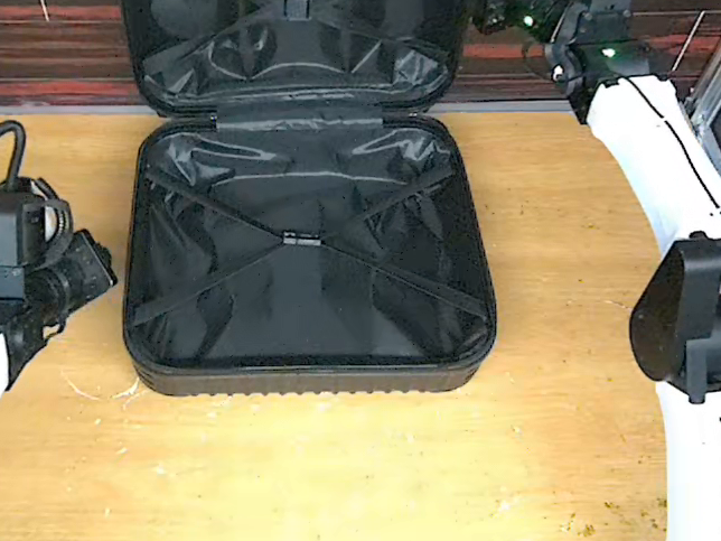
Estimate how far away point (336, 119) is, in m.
1.085
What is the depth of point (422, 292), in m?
0.914
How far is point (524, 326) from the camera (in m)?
1.001
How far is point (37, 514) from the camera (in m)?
0.863
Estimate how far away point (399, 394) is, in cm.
91.9
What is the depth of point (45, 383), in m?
0.954
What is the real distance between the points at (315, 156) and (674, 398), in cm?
58.9
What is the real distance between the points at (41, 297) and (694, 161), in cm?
55.9
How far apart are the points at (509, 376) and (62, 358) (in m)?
0.522
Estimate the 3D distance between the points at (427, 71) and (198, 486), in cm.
59.5
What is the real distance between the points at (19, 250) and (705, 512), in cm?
58.6
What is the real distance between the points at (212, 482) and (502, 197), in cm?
54.1
